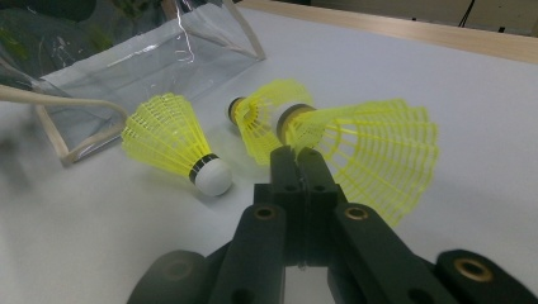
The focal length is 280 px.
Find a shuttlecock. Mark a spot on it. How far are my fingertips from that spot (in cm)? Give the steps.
Where the fingertips would meet: pixel (290, 172), depth ≈ 11.2 cm
Shuttlecock: pixel (165, 142), depth ≈ 19.4 cm
Ahead = object depth - fingertip depth = 19.4 - 11.2 = 8.2 cm
Right of the fingertips ≈ -8.1 cm
Down from the fingertips ≈ -1.5 cm
Distance = √(ahead² + right² + down²) = √(8.2² + (-8.1)² + (-1.5)²) = 11.6 cm
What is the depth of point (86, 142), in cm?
25.8
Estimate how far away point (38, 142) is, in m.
0.29
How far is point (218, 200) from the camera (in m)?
0.20
